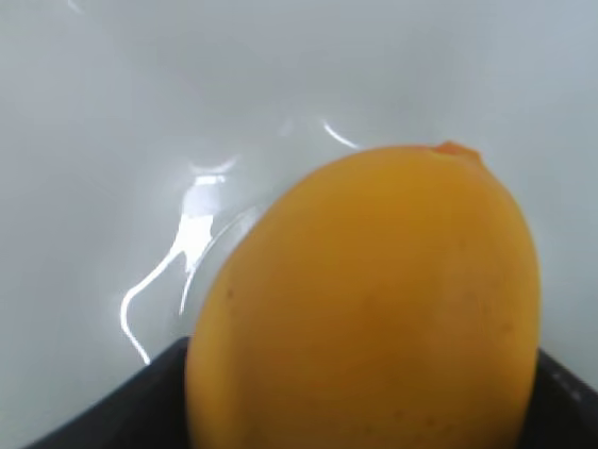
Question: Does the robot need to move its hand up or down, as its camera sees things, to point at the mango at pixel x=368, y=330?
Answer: up

